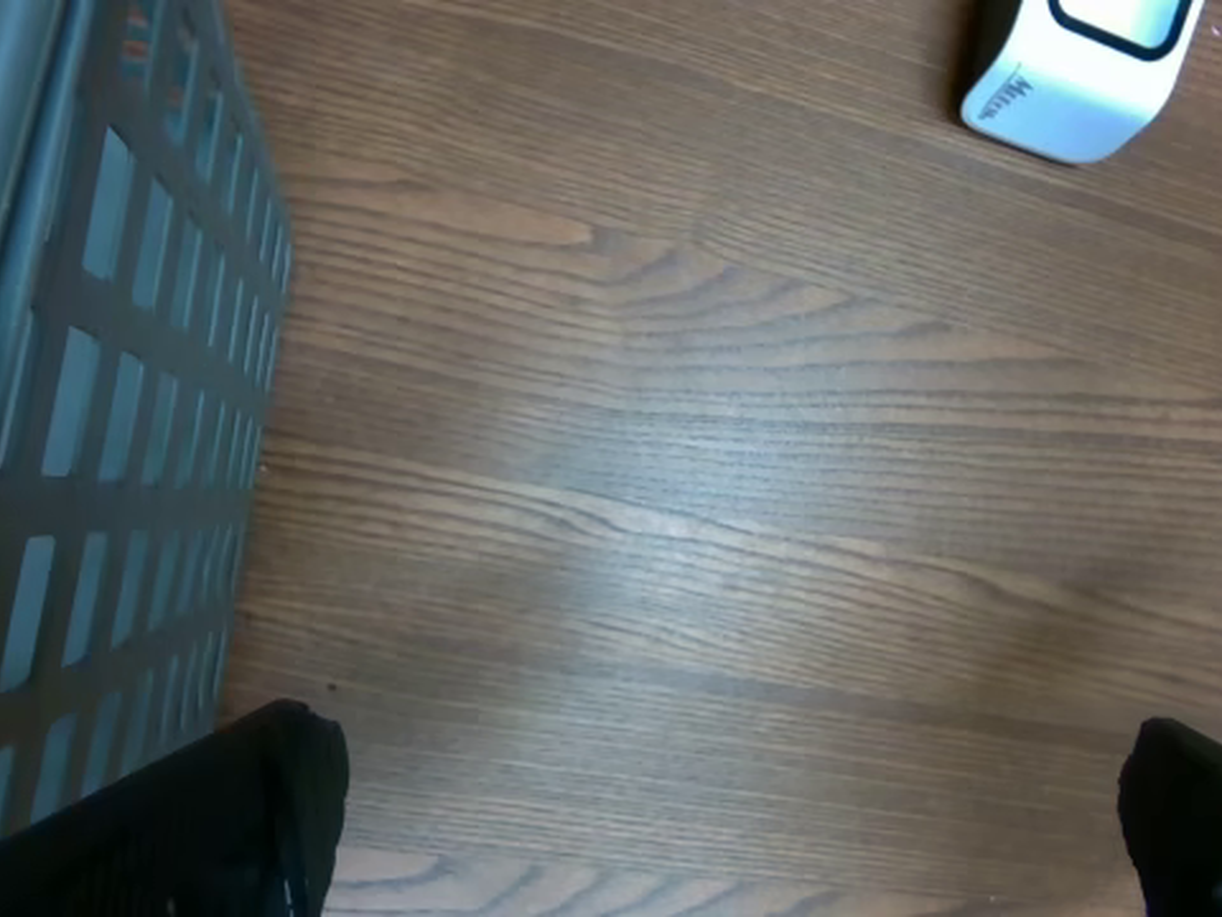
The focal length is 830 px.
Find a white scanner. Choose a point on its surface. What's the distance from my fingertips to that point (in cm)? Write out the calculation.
Where the fingertips would meet: pixel (720, 754), depth: about 9.5 cm
White scanner: pixel (1083, 59), depth: about 38.2 cm
Ahead = object depth - fingertip depth = 38.2 - 9.5 = 28.7 cm
Right of the fingertips: about 16.6 cm
Down from the fingertips: about -22.0 cm
Total distance = sqrt(ahead^2 + right^2 + down^2) = sqrt(28.7^2 + 16.6^2 + (-22.0)^2) = 39.8 cm
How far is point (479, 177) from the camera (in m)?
0.371
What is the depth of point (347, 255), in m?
0.355
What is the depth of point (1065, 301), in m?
0.444
